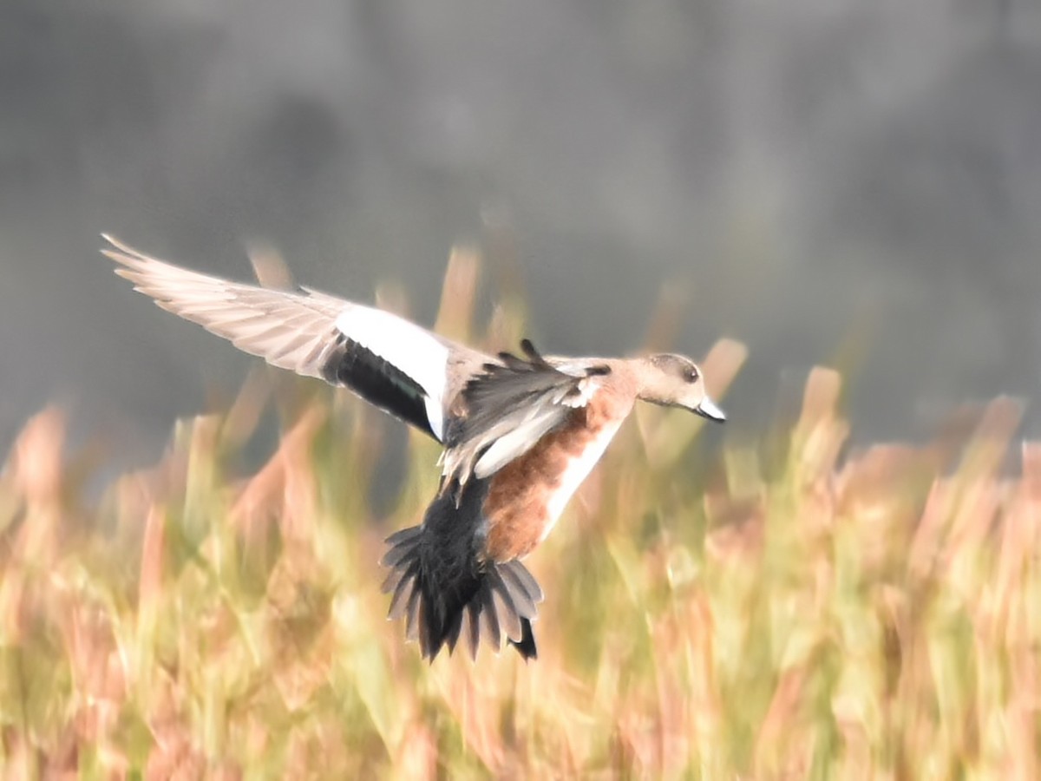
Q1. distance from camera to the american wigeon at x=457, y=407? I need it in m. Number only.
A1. 2.21

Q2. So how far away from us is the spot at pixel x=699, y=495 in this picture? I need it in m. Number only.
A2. 2.33

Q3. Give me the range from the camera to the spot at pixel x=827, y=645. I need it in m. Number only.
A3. 2.31

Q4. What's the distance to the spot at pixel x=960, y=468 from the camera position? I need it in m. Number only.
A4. 2.36

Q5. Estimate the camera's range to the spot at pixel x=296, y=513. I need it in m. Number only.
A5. 2.35

